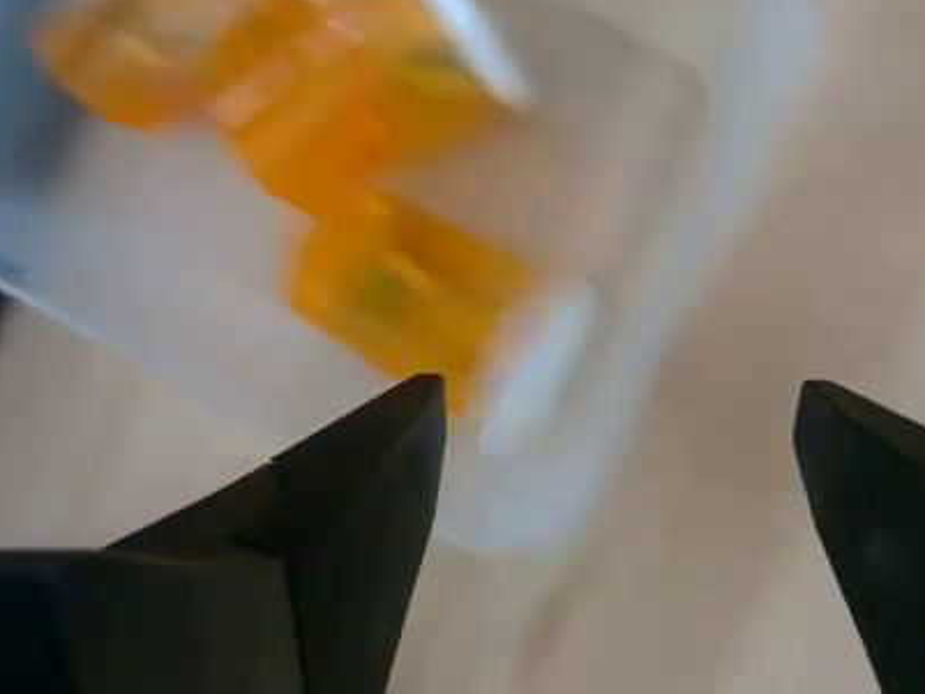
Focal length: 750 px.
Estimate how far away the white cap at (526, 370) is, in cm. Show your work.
True size ≈ 4.8 cm
Edge pixels: (490, 453), (562, 291)
Size in pixels = √((562 − 490)² + (453 − 291)²) = 177 px
Depth = focal length × true size / size in pixels = 750 × 4.8 / 177 = 20.3 cm
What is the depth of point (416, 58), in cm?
16.9
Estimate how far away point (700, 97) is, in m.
0.196
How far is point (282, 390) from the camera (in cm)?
21.0
